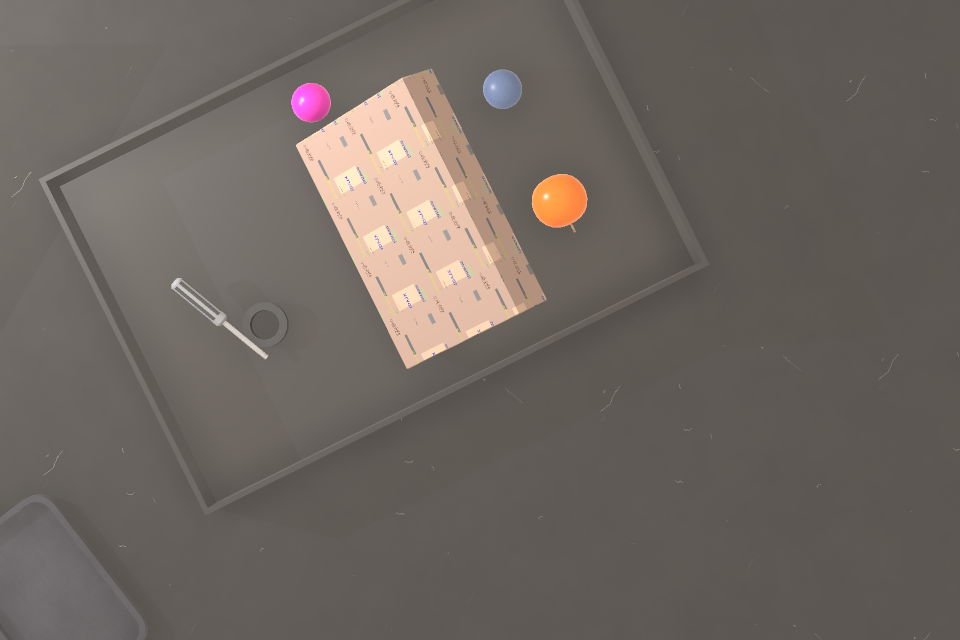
How far from the camera would you say the box near [420, 218] is?
1. 2.1 meters
2. 4.0 meters

1. 2.1 meters

The box near [420, 218] to the ball near [502, 89], how far?
1. 0.3 meters
2. 0.2 meters
3. 0.5 meters
4. 0.8 meters

2. 0.2 meters

Straight-line distance, point [649, 274] to the screwdriver near [209, 310]?
1. 0.5 meters
2. 1.0 meters

1. 0.5 meters

